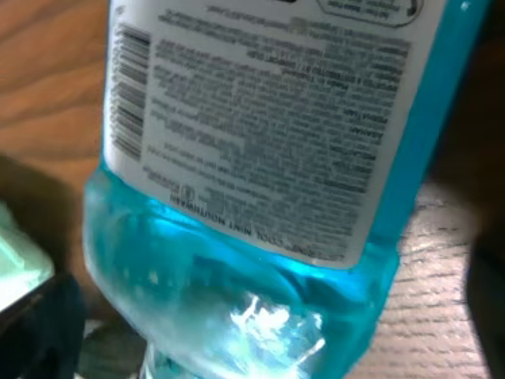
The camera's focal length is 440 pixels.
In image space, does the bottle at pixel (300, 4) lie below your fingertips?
no
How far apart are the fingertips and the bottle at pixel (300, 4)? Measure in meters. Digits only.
0.063
